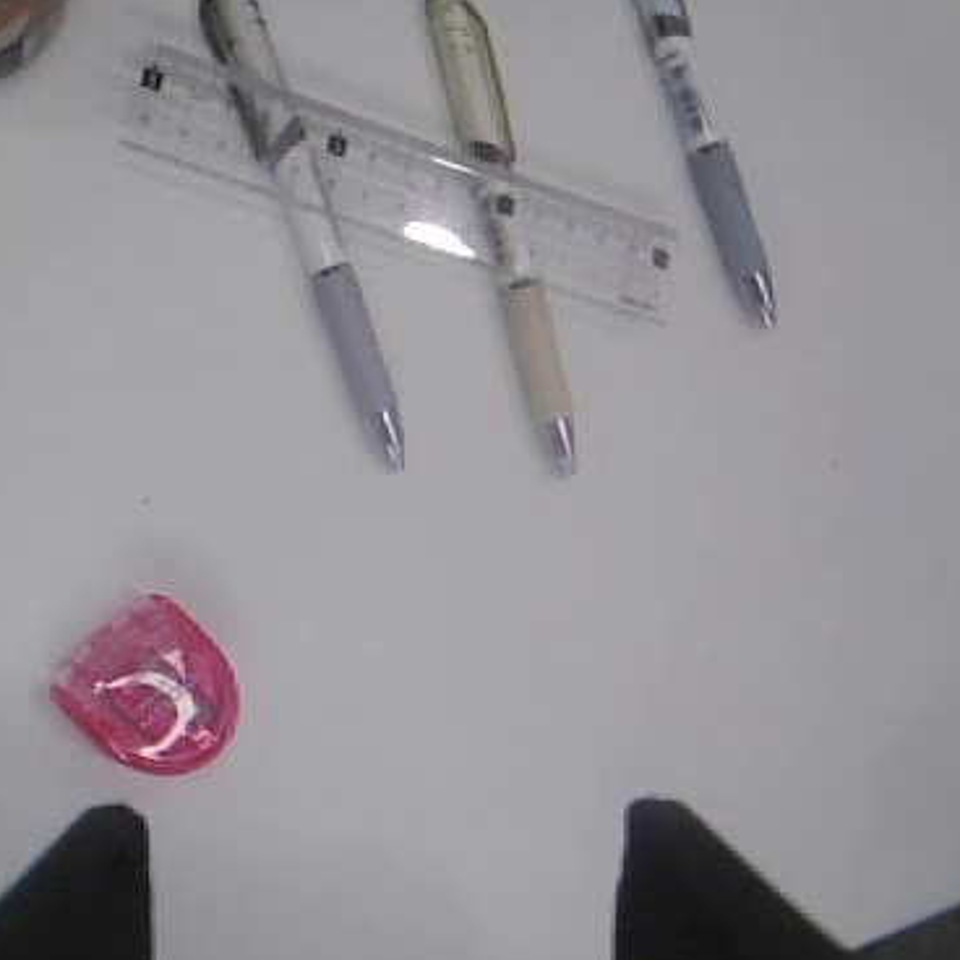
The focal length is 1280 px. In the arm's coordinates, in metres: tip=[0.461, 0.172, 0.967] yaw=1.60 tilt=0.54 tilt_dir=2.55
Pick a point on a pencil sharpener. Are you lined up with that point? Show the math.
Pencil sharpener: at (150, 690)
Where the gripper would land: (107, 743)
Error right in the image ≈ 0.009 m
Error up in the image ≈ 0.013 m
Image right, in the arm's axes = (cos(yaw), sin(yaw)) = (cos(1.60), sin(1.60)) = (-0.029, 1.000)
Image up, in the arm's axes = (-sin(yaw), cos(yaw)) = (-1.000, -0.029)
Move = error right × image right + error up × image up = 0.009 × (-0.029, 1.000) + 0.013 × (-1.000, -0.029) = (-0.013, 0.009) m
Target = tip + move = (0.461, 0.172) + (-0.013, 0.009) = (0.448, 0.181) m
Length of the move = √((-0.013)² + 0.009²) = 0.016 m
Lined up (within 0.02 m)? 0.016 < 0.02, so yes
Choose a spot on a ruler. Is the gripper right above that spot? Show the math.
Ruler: at (410, 189)
Where the gripper would land: (107, 743)
Error right in the image ≈ 0.081 m
Error up in the image ≈ 0.149 m
Image right, in the arm's axes = (cos(yaw), sin(yaw)) = (cos(1.60), sin(1.60)) = (-0.029, 1.000)
Image up, in the arm's axes = (-sin(yaw), cos(yaw)) = (-1.000, -0.029)
Move = error right × image right + error up × image up = 0.081 × (-0.029, 1.000) + 0.149 × (-1.000, -0.029) = (-0.151, 0.077) m
Target = tip + move = (0.461, 0.172) + (-0.151, 0.077) = (0.310, 0.249) m
Length of the move = √((-0.151)² + 0.077²) = 0.169 m
Lined up (within 0.02 m)? 0.169 ≥ 0.02, so no
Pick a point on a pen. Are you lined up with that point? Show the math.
Pen: at (233, 19)
Where the gripper would land: (107, 743)
Error right in the image ≈ 0.030 m
Error up in the image ≈ 0.186 m
Image right, in the arm's axes = (cos(yaw), sin(yaw)) = (cos(1.60), sin(1.60)) = (-0.029, 1.000)
Image up, in the arm's axes = (-sin(yaw), cos(yaw)) = (-1.000, -0.029)
Move = error right × image right + error up × image up = 0.030 × (-0.029, 1.000) + 0.186 × (-1.000, -0.029) = (-0.187, 0.025) m
Target = tip + move = (0.461, 0.172) + (-0.187, 0.025) = (0.274, 0.197) m
Length of the move = √((-0.187)² + 0.025²) = 0.189 m
Lined up (within 0.02 m)? 0.189 ≥ 0.02, so no
